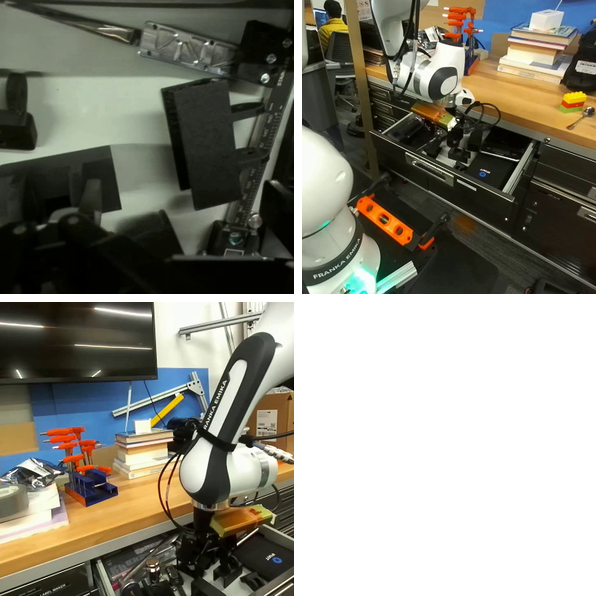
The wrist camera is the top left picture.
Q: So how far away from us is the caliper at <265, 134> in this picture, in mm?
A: Maybe 215 mm.
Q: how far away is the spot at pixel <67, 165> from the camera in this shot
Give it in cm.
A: It's roughly 17.4 cm from the lens.
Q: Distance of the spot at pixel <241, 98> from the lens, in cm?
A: Somewhere near 21.0 cm.
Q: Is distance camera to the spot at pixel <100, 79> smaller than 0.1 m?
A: No.
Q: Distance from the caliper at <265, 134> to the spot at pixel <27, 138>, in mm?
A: It comes to 158 mm.
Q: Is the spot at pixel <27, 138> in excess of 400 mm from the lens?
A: No.
